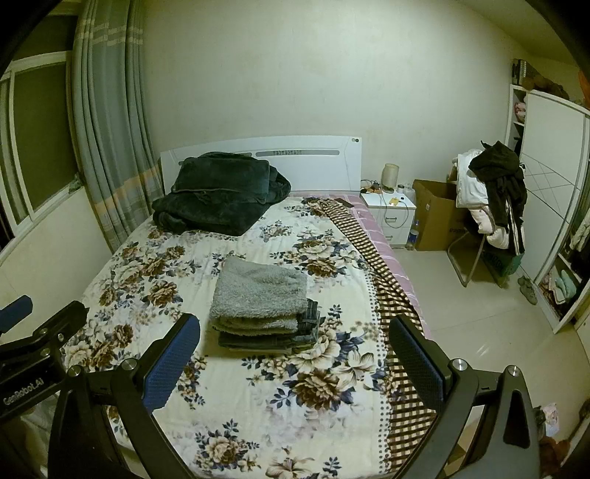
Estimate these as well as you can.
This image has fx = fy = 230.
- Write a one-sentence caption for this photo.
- Two dark gripper arms reach over a bed with a floral cover in a lived-in bedroom.
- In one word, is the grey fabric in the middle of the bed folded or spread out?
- Folded
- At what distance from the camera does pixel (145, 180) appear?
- 154 cm.
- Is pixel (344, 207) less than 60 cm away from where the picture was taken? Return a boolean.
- False
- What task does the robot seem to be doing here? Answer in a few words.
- Folding and stacking laundry
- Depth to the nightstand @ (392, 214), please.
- That's 167 cm.
